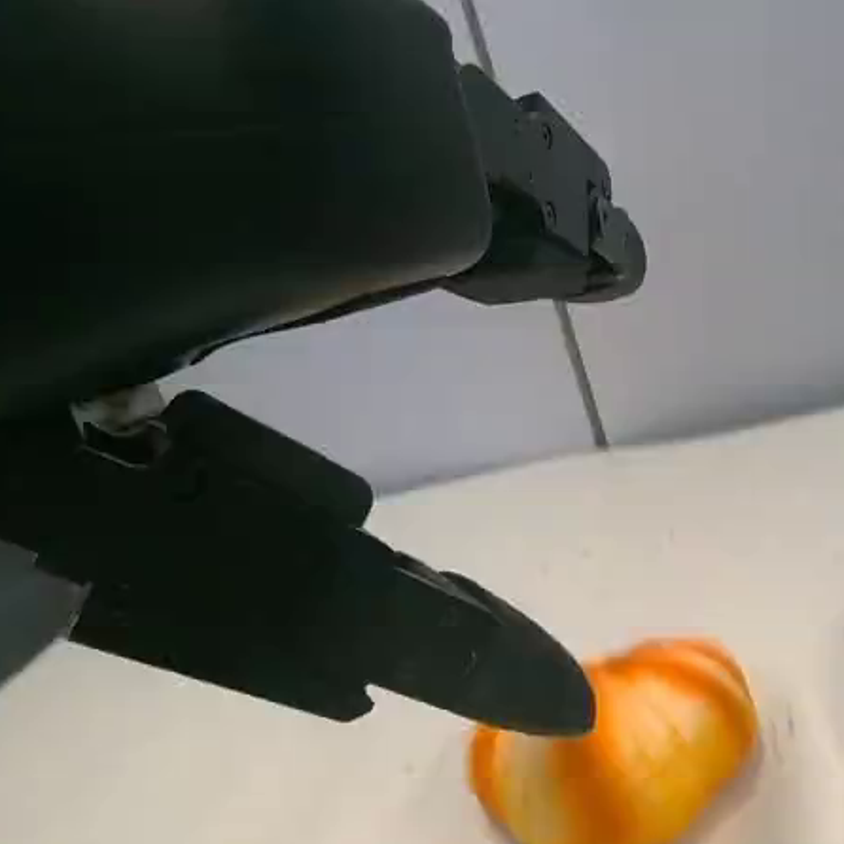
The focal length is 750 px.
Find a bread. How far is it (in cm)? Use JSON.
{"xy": [625, 757], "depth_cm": 23.6}
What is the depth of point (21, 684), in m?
0.548
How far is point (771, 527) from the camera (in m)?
0.424
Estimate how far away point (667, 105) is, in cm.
51.3
